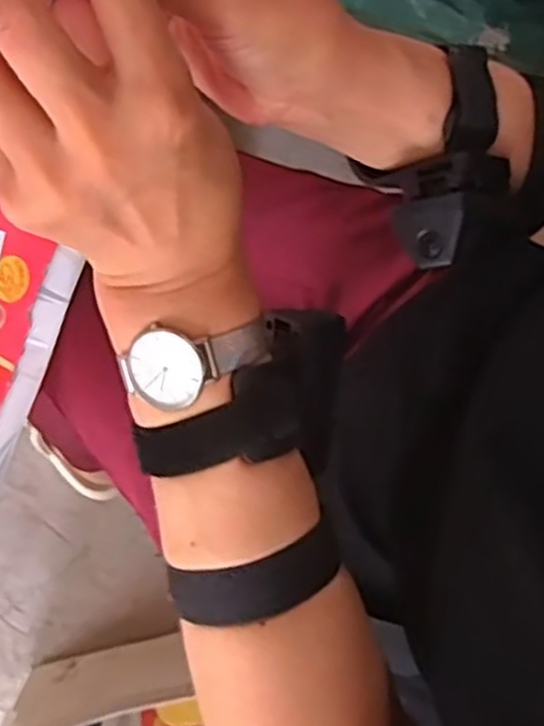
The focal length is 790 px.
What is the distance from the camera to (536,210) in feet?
1.229

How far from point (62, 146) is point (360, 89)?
0.458 feet

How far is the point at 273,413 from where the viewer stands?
0.307 metres

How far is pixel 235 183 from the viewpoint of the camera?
0.284m

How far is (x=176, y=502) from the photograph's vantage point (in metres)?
0.316

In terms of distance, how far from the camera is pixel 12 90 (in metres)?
0.229

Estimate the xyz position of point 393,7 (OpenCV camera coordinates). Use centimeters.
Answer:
(11.0, -32.0, 68.7)

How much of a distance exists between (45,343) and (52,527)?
0.573 meters

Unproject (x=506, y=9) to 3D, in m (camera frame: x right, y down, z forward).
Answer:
(0.210, -0.318, 0.697)

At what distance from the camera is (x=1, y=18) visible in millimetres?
213

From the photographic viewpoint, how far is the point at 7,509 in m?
1.068

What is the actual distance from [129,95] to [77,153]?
2.4cm

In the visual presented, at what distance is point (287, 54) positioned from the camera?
287mm

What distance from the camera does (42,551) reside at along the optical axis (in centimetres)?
108.0

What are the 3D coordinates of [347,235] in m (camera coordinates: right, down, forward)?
(0.054, -0.093, 0.572)
